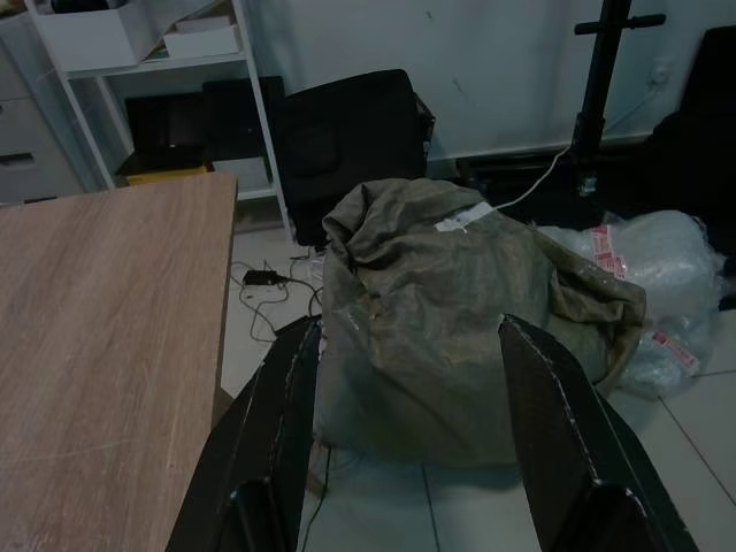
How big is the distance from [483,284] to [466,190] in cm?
19.4

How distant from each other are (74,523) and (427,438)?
612 mm

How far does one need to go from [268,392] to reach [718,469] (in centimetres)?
113.6

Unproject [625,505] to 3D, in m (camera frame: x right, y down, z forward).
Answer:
(0.035, 0.032, 0.065)

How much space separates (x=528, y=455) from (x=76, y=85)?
1.609m

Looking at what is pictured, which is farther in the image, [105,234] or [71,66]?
[71,66]

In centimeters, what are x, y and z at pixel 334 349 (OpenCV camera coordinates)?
(-6.7, 13.6, 82.3)

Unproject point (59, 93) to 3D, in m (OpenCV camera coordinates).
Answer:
(-0.866, -0.487, 1.307)

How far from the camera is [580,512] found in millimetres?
69

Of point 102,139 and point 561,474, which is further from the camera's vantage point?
point 102,139

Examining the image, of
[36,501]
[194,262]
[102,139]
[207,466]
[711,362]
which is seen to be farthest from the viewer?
[102,139]

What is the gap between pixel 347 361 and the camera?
791 millimetres

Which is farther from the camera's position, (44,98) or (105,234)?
(44,98)

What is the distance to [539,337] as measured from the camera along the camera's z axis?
96mm

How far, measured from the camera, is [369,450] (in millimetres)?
879

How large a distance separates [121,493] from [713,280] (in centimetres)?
114.1

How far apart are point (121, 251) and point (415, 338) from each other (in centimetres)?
43.6

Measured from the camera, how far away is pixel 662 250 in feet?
3.371

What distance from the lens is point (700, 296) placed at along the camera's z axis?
1020mm

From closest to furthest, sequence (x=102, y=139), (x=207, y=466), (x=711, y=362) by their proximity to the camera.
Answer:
(x=207, y=466)
(x=711, y=362)
(x=102, y=139)

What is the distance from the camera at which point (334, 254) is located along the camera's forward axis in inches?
31.68

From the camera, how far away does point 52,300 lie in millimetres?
388

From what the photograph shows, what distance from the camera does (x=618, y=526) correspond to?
0.066 meters
